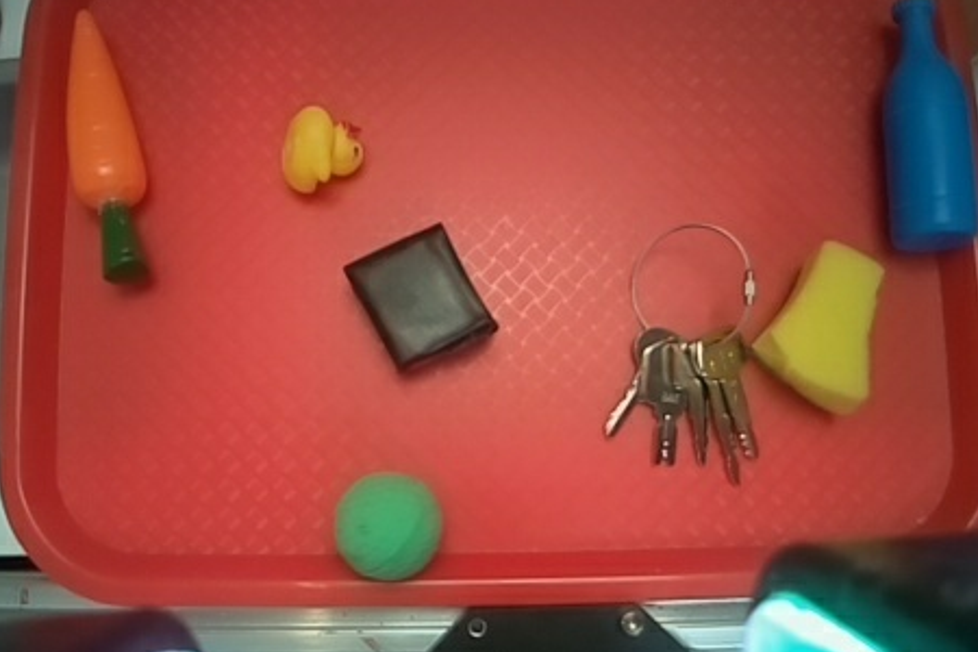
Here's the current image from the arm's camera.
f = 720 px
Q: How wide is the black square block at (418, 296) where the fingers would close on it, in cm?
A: 4.0 centimetres
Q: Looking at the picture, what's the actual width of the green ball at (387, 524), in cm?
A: 3.9 centimetres
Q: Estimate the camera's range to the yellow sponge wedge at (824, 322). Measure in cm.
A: 29.3 centimetres
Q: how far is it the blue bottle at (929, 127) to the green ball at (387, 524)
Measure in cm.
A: 27.8 centimetres
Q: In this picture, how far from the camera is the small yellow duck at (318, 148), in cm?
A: 29.0 centimetres
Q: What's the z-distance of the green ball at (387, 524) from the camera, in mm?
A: 268 millimetres
